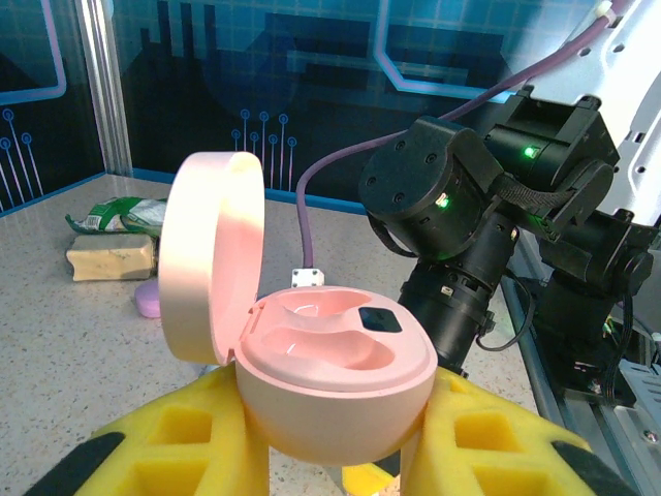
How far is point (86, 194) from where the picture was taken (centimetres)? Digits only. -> 67.3
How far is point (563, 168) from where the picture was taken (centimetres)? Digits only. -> 24.4
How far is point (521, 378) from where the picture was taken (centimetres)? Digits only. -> 37.7
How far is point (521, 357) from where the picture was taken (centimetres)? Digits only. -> 40.4
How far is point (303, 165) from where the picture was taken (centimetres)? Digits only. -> 75.8
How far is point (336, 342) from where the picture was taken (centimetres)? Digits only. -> 7.6
